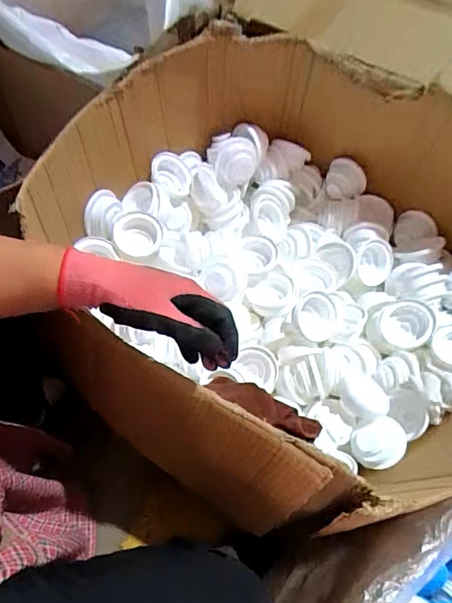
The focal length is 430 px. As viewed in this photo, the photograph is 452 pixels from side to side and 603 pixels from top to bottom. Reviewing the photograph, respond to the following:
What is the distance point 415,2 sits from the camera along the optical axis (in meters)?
0.924

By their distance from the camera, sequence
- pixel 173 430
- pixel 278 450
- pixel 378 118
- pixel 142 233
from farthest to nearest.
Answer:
1. pixel 378 118
2. pixel 142 233
3. pixel 173 430
4. pixel 278 450

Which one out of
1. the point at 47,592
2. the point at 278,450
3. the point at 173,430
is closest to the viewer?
the point at 47,592

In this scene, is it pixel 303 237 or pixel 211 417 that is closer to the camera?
pixel 211 417

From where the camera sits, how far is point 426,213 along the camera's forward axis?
85.9cm

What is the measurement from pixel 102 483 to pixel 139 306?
0.547 meters

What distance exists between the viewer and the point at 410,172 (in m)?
0.840

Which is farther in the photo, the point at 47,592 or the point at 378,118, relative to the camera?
the point at 378,118

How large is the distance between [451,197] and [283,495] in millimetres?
617

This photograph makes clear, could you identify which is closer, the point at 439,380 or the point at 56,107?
the point at 439,380

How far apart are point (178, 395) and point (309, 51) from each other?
0.532 m

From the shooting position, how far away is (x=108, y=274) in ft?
1.236

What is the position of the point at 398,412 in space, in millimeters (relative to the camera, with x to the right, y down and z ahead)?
(246, 169, 637)

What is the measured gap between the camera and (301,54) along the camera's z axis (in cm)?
71.6

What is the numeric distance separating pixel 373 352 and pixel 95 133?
1.662 ft

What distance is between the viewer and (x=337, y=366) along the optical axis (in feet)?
2.261

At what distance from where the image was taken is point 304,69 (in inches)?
29.05

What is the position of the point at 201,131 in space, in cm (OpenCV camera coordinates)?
(-4.9, -27.7, 84.2)

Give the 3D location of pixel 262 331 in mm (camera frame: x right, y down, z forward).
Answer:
(56, 58, 708)

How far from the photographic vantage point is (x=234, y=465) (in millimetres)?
472

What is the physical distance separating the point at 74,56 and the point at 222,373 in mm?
548

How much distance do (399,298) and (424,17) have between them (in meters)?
0.548

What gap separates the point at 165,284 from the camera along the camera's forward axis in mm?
388
